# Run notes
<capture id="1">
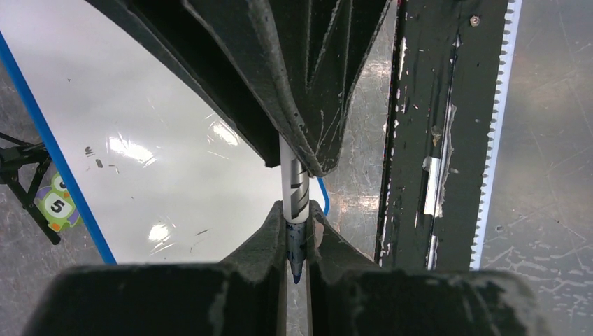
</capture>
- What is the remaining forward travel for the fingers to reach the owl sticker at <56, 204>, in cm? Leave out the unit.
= 10.7
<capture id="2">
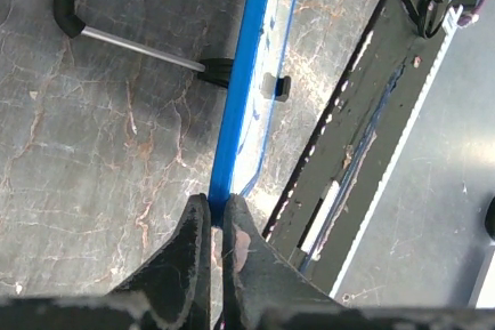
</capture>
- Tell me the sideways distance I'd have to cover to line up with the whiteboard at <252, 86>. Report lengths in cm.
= right by 1.0
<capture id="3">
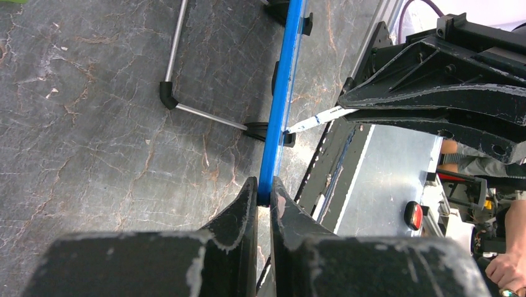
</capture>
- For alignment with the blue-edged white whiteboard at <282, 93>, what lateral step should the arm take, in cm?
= right by 0.9
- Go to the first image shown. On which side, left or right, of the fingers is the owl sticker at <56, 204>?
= left
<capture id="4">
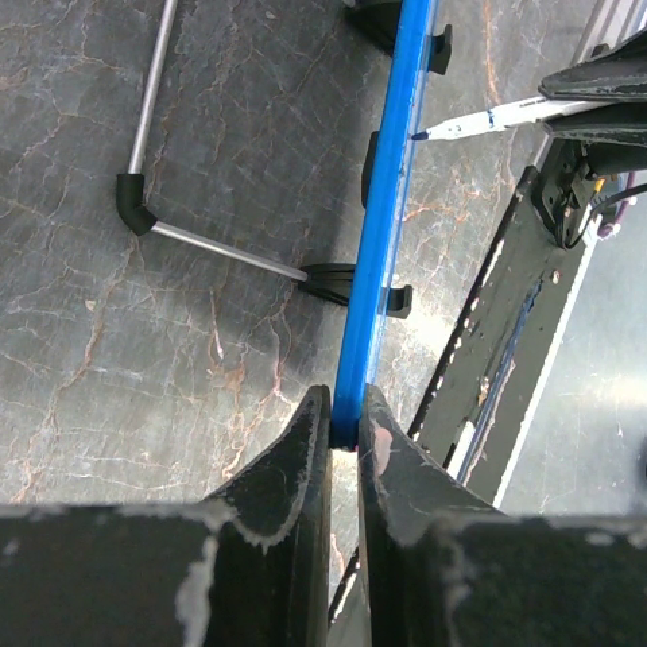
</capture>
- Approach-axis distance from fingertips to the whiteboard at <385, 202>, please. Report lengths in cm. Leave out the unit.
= 1.2
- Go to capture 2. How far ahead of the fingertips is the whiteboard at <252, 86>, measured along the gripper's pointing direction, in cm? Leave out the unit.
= 2.1
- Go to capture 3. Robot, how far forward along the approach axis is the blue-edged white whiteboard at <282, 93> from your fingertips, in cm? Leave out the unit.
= 1.4
